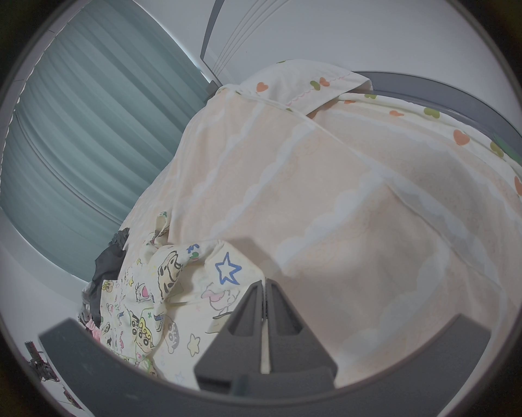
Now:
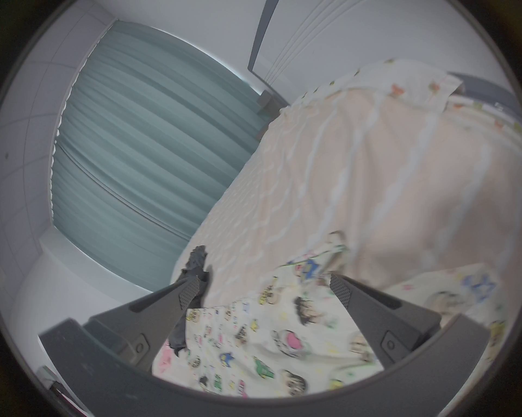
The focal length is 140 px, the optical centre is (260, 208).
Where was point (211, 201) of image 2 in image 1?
[145, 184]
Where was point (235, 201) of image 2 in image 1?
[158, 185]
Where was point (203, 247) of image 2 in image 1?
[127, 229]
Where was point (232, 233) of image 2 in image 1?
[146, 213]
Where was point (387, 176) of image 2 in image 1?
[209, 161]
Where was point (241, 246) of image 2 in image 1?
[146, 223]
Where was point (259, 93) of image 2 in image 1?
[209, 81]
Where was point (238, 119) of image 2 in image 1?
[183, 104]
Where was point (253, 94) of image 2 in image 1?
[203, 82]
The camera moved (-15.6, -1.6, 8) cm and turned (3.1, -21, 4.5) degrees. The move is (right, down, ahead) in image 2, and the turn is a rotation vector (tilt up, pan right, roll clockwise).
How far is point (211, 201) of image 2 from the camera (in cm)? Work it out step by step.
Match in image 1: (145, 184)
Lens distortion: too large to triangulate
Estimated depth: about 146.7 cm
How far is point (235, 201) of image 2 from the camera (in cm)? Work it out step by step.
Match in image 1: (158, 185)
Lens distortion: too large to triangulate
Estimated depth: about 73.2 cm
